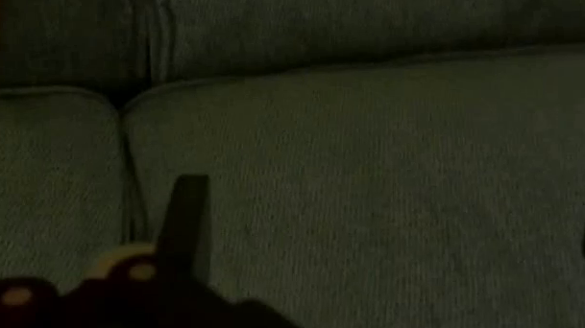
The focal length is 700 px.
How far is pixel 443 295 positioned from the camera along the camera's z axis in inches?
13.88

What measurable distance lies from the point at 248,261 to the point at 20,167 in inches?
5.19

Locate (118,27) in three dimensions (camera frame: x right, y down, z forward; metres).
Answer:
(-0.113, -0.089, 0.448)

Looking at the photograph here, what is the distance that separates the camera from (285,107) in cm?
45.0

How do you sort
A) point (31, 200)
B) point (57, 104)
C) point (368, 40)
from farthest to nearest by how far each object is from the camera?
point (368, 40) → point (57, 104) → point (31, 200)

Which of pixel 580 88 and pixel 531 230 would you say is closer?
pixel 531 230

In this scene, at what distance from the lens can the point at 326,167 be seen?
0.412m

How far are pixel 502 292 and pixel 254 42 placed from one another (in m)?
0.230

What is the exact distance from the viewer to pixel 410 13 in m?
0.497

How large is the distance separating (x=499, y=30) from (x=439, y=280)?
239mm

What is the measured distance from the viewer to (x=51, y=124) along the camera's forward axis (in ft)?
1.347

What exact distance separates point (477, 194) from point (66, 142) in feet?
0.778

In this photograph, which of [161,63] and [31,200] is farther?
[161,63]

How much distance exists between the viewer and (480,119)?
0.451m

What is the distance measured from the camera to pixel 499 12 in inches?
20.24

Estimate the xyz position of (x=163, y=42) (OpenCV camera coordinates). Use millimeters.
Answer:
(-86, -81, 461)

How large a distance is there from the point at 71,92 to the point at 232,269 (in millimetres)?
173

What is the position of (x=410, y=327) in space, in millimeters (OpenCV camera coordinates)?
(55, 76, 340)

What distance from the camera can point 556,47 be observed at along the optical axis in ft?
1.752

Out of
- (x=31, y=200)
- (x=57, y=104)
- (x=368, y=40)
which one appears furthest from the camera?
(x=368, y=40)

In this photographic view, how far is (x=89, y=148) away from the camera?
1.353 ft

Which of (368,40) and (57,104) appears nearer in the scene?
(57,104)

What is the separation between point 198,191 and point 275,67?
34.8 cm
